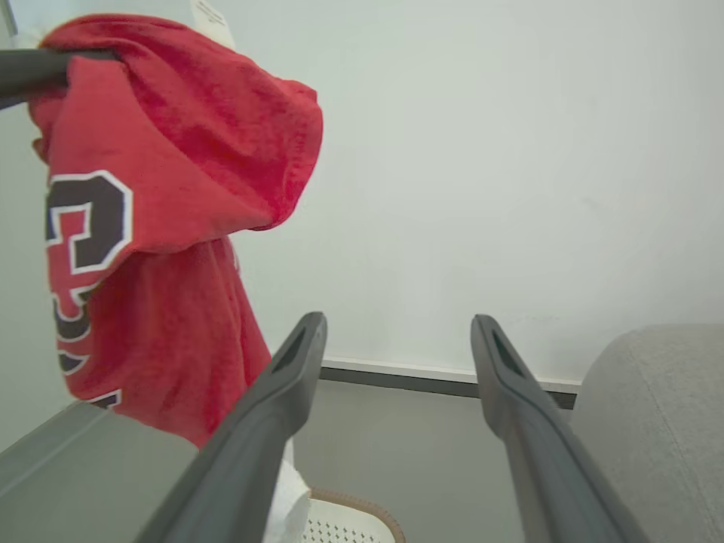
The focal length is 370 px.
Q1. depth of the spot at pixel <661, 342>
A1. That's 0.373 metres.

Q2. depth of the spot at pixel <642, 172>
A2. That's 0.547 metres.

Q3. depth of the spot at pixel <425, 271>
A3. That's 0.740 metres.

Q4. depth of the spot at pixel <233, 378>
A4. That's 0.225 metres.

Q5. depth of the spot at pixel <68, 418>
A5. That's 0.862 metres.

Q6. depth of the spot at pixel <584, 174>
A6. That's 0.579 metres.

